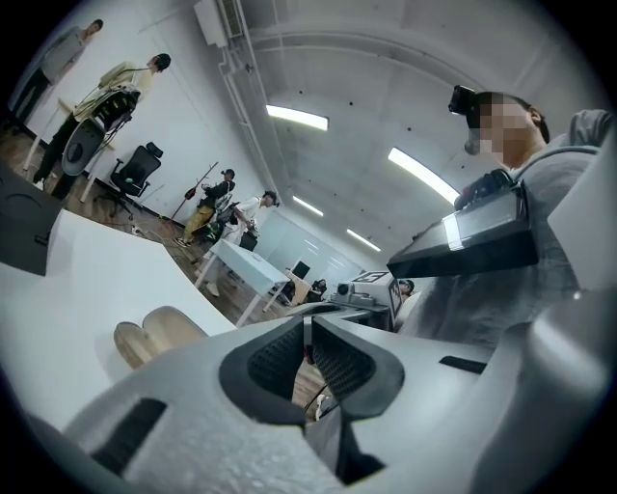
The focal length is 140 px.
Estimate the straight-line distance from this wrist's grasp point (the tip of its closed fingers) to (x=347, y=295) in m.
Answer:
0.11

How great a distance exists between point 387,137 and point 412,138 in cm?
44.0

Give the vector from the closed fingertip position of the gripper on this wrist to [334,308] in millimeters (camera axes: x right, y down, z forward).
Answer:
(27, 33, 84)

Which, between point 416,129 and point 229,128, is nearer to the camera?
point 416,129

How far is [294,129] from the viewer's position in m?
3.01

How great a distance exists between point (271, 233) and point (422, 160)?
5.00m

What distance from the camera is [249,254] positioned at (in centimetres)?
190.0

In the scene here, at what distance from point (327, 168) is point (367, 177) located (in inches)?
45.77

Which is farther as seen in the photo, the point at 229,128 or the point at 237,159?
the point at 237,159

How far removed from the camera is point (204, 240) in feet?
10.73

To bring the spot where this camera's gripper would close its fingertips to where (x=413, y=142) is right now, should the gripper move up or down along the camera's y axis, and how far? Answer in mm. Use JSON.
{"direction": "up", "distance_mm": 1780}

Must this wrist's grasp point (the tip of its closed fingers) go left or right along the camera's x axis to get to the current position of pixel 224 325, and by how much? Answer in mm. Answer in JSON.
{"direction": "left", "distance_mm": 256}

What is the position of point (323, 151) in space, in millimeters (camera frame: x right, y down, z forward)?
(350, -2344, 3219)

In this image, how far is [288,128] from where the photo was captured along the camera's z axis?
9.990 feet

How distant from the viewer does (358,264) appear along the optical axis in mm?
5113

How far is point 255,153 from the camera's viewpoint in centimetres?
349.3

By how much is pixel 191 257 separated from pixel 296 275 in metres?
3.15

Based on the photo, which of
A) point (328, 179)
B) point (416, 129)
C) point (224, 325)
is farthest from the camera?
point (328, 179)

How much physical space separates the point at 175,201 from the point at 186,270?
6.626ft

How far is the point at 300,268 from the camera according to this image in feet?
15.76

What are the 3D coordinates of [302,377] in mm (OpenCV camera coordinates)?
(-79, 1475, 1310)

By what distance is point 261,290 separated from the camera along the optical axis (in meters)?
1.38

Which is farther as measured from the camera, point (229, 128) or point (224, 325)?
point (229, 128)

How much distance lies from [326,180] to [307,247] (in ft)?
7.82

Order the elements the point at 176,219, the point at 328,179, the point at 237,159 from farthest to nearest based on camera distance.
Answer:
1. the point at 328,179
2. the point at 237,159
3. the point at 176,219

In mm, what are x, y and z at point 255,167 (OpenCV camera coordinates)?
(-1662, -2480, 4071)

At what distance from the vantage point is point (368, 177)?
3.12 m
